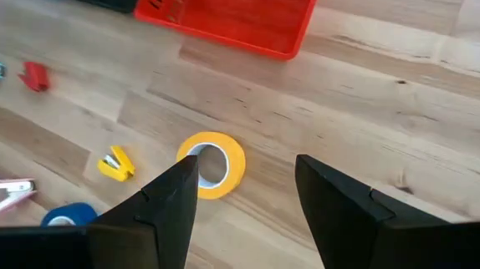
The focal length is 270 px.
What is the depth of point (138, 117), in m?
0.299
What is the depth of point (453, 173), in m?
0.213
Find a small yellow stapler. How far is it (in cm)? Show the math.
Position in the image: (114, 165)
Opposite edges: (107, 175), (126, 156)
Apparent size = √((126 - 107)² + (175 - 156)²) = 27 px
True size ≈ 2.9 cm
Depth = focal length × true size / apparent size = 270 × 2.9 / 27 = 29.0 cm
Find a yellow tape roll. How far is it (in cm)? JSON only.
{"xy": [211, 190], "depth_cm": 24.1}
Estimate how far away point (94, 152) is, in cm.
31.1
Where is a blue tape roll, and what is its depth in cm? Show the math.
Position in the image: (75, 214)
Opposite edges: (46, 215), (96, 213)
Apparent size = √((96 - 46)² + (215 - 213)²) = 50 px
True size ≈ 5.4 cm
Depth = focal length × true size / apparent size = 270 × 5.4 / 50 = 29.2 cm
